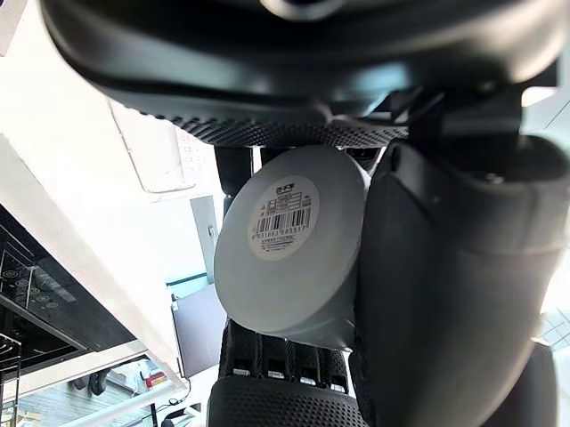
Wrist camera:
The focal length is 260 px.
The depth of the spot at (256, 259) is 3.5 in.
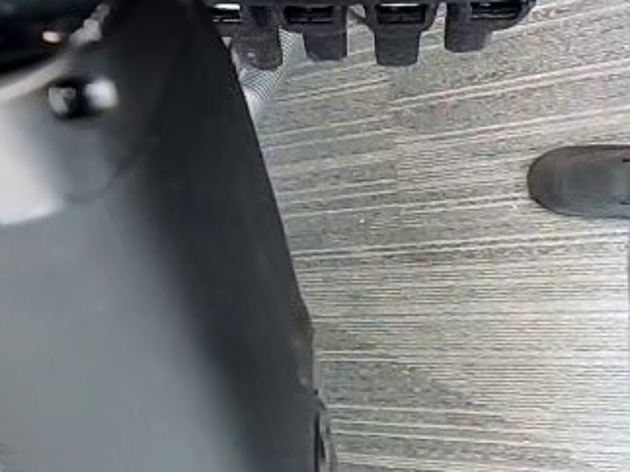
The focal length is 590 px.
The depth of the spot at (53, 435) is 2.2 in.
